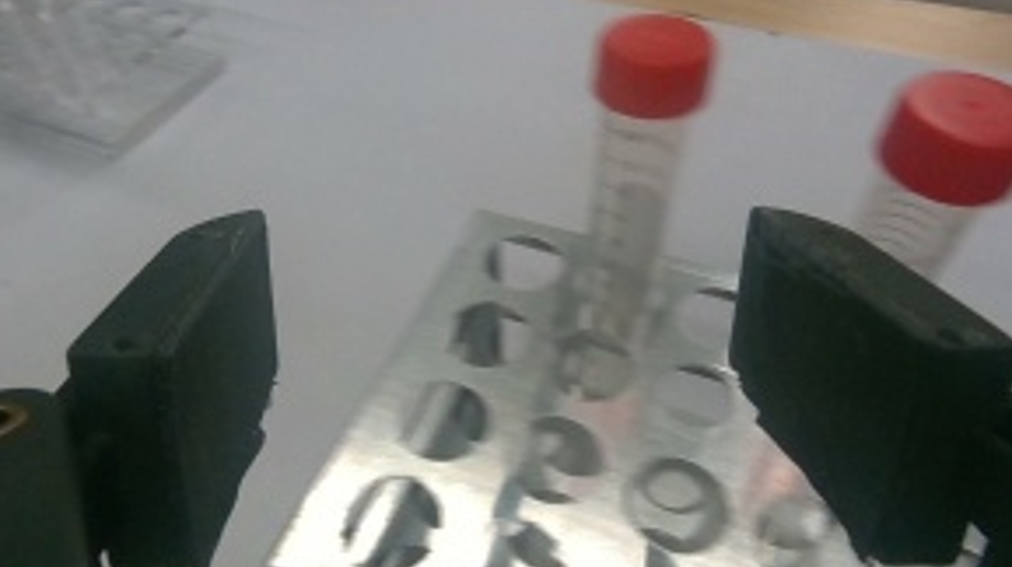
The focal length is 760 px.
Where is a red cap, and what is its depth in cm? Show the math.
Position in the image: (964, 134)
Endpoints: (931, 198), (989, 82)
Size in pixels = sqrt((989 - 931)^2 + (198 - 82)^2) = 130 px
Actual size ≈ 2.0 cm
Distance = focal length * actual size / size in pixels = 760 * 2.0 / 130 = 11.7 cm
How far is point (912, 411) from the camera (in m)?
0.072
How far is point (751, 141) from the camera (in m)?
0.324
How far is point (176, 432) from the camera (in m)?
0.071
